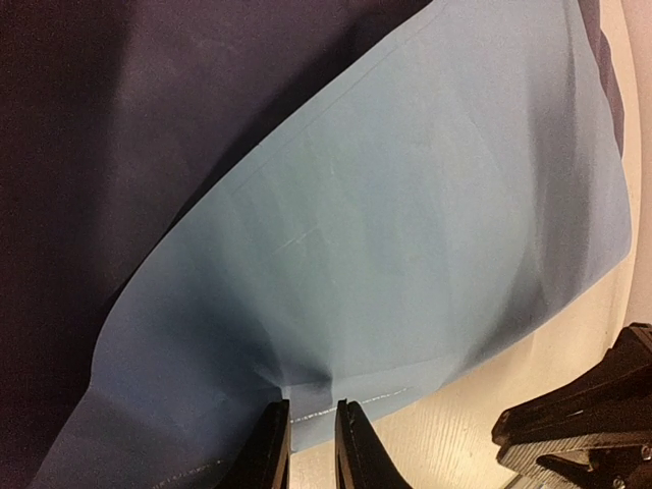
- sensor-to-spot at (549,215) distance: 162 mm
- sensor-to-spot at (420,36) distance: 103 mm
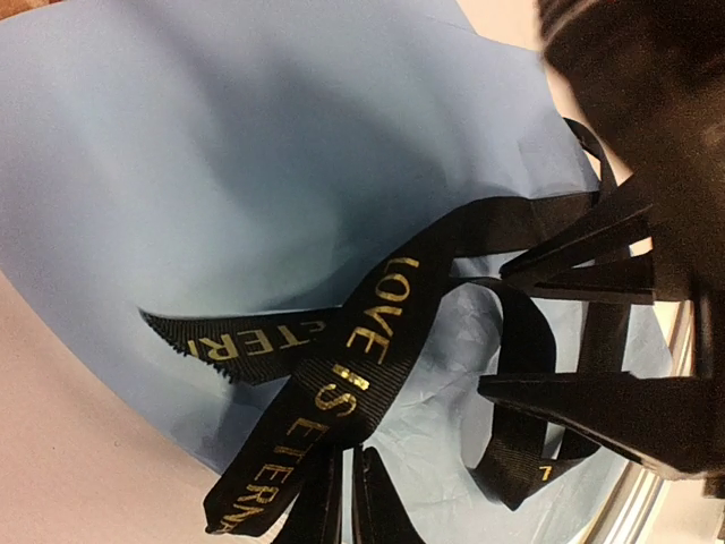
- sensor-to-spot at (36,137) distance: 114 mm
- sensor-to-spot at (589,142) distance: 184 mm
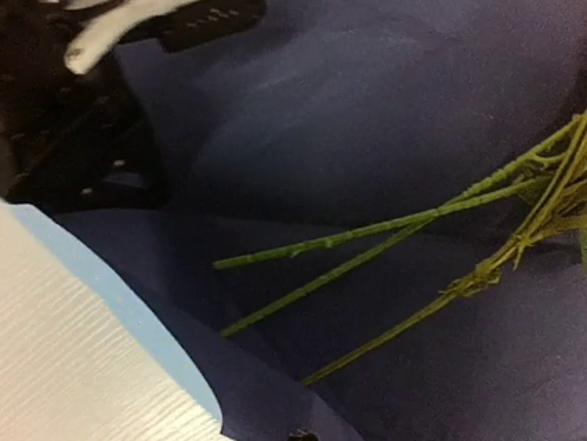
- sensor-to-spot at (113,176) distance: 217 mm
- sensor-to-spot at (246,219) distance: 283 mm
